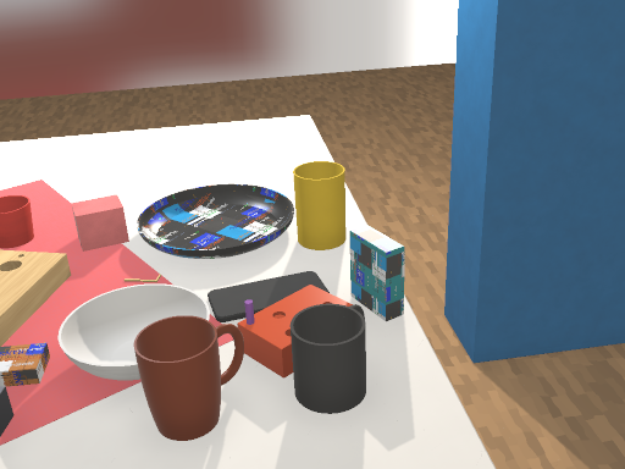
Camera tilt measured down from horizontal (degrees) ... 26 deg
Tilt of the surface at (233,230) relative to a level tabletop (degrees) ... 0 deg
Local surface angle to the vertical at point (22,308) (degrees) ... 0 deg
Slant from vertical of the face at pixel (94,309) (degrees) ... 23 deg
